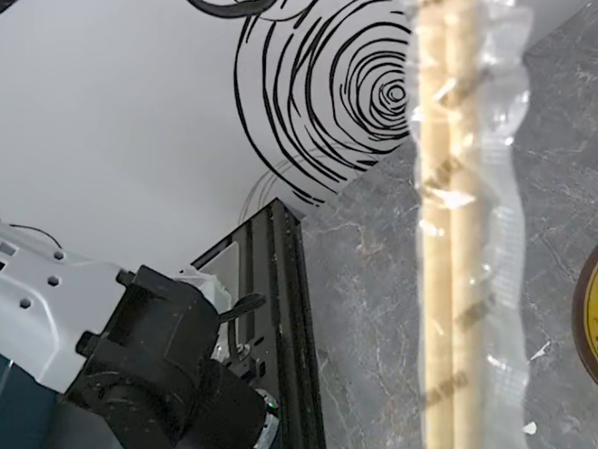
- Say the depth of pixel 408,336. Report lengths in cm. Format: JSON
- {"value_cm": 45.5}
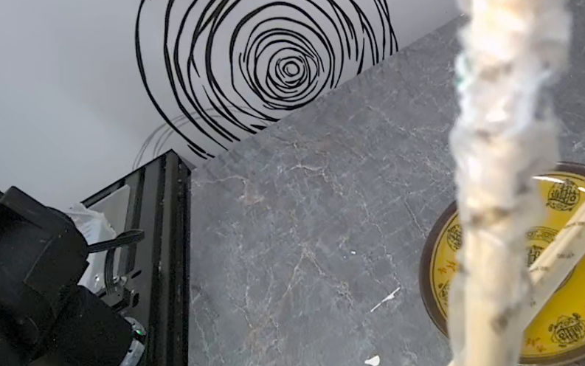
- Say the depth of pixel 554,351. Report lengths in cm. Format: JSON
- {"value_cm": 24.3}
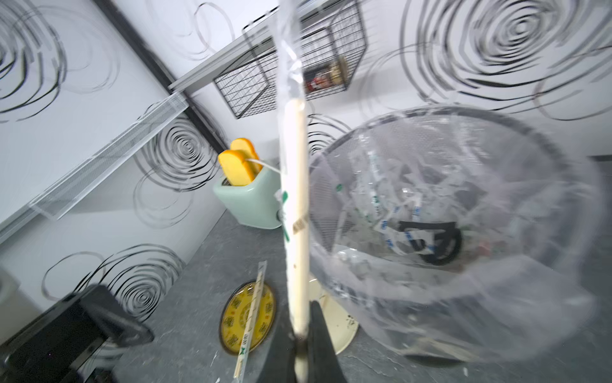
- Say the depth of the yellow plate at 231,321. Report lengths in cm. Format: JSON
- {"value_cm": 50.6}
